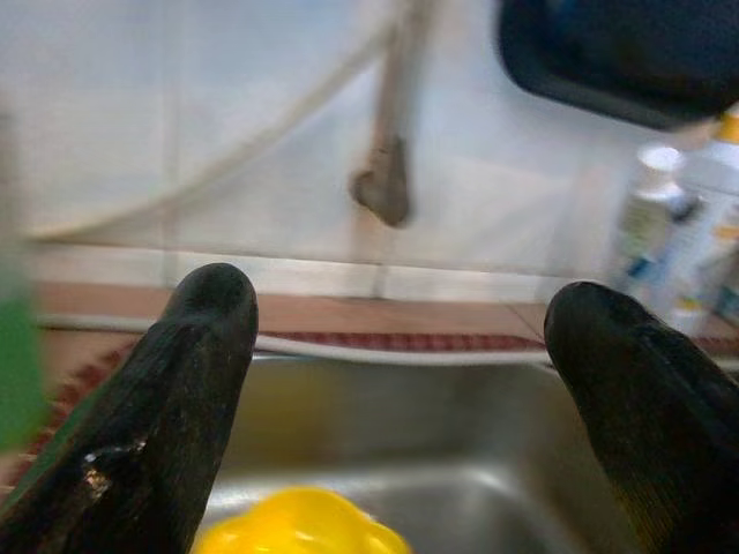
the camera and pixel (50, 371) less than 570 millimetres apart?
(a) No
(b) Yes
(b)
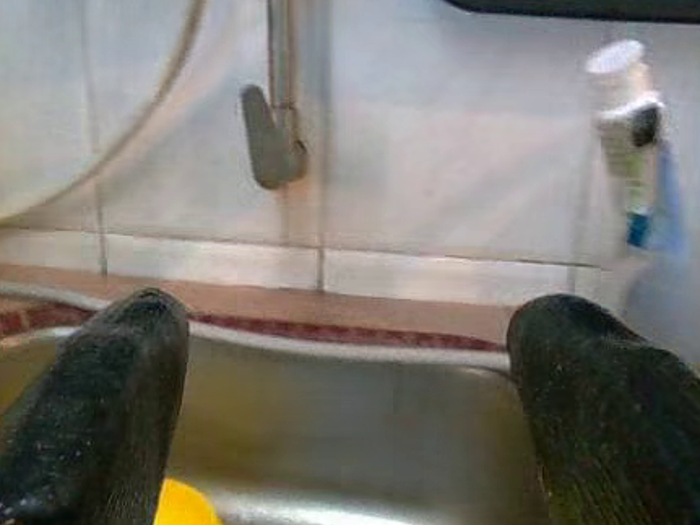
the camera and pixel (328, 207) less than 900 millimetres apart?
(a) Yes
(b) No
(a)
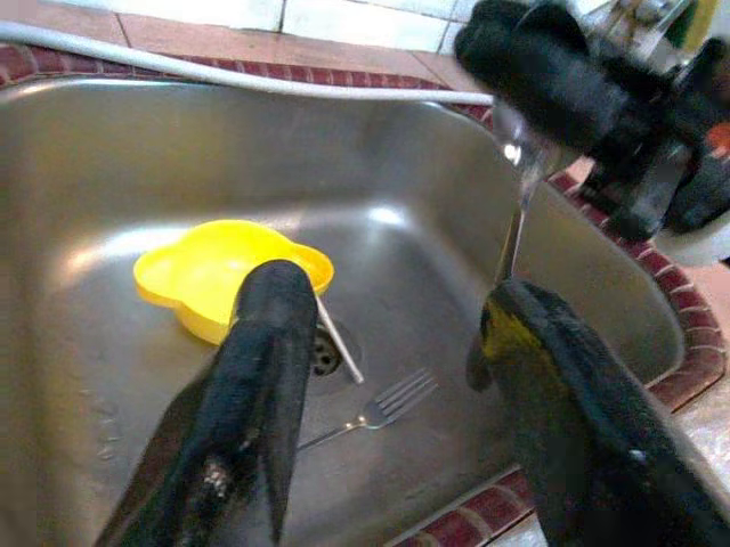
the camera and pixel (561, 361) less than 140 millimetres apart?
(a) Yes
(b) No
(a)
